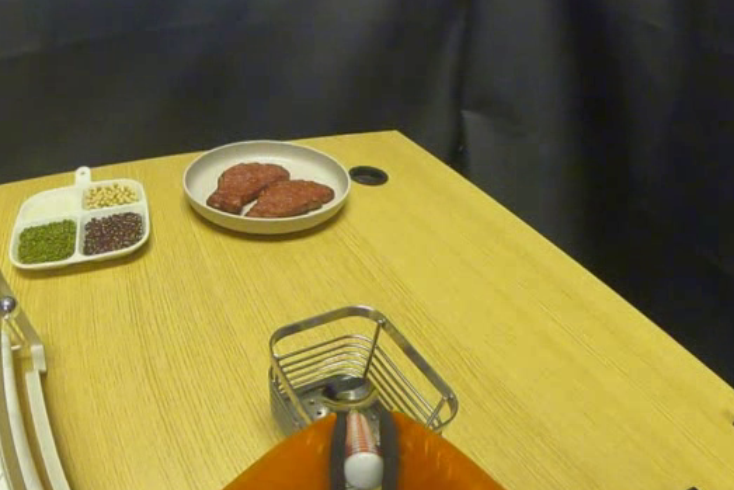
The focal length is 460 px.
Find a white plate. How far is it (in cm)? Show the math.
Location: (312, 163)
Opposite edges: (184, 187), (350, 187)
Size in the image = 350 − 184 = 166 px
True size ≈ 18.2 cm
Depth = focal length × true size ÷ size in the image = 460 × 18.2 ÷ 166 = 50.4 cm
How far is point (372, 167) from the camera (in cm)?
59.6
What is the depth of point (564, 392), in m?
0.310
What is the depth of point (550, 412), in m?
0.293
